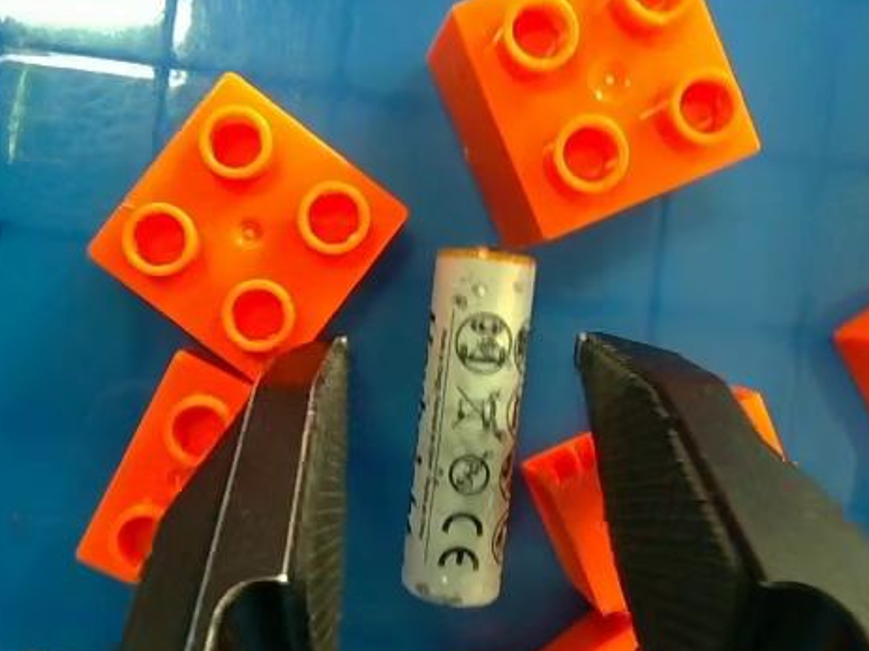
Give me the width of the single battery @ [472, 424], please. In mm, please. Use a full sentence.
The physical width of the single battery @ [472, 424] comes out to 13mm.
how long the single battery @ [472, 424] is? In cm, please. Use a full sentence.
The longest side of the single battery @ [472, 424] is approximately 4.9cm.
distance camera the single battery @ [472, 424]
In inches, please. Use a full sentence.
In camera coordinates, the single battery @ [472, 424] has a depth of 4.0in.
